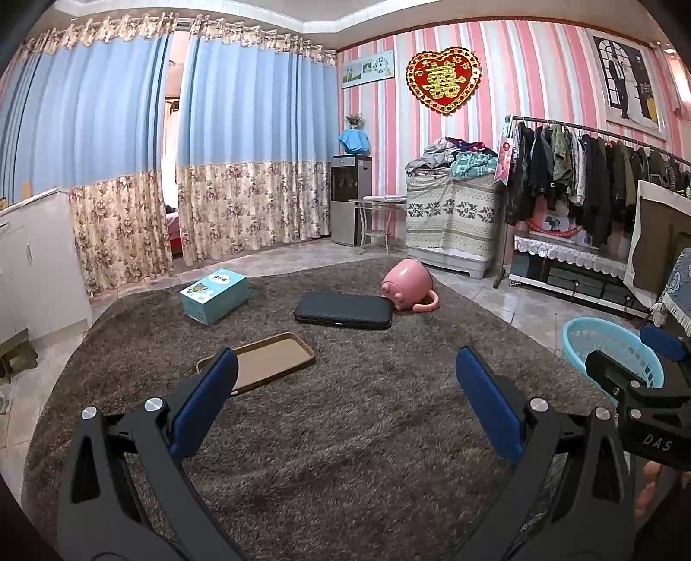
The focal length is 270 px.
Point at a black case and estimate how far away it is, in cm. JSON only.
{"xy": [322, 308], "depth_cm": 42.9}
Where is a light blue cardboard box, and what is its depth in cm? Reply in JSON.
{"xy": [219, 293], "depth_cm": 40.3}
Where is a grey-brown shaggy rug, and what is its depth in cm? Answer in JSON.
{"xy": [363, 454], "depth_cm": 19.2}
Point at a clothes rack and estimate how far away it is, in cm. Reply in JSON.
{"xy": [512, 119], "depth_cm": 152.6}
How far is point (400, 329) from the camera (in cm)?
38.9
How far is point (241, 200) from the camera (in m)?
2.439
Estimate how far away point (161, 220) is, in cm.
185.1
